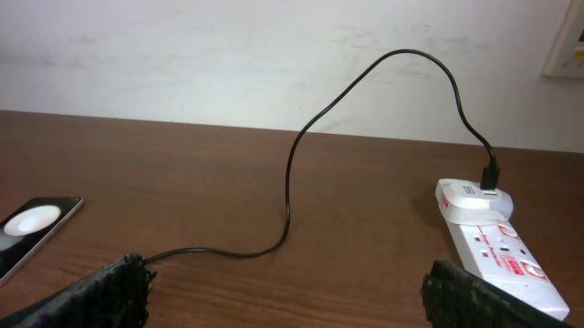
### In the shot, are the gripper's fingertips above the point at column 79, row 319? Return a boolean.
true

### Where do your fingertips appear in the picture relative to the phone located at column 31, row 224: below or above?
below

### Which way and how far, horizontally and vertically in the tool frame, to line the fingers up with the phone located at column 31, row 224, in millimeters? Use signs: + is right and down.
(-318, 147)

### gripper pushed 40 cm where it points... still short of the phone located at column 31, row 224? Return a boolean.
false

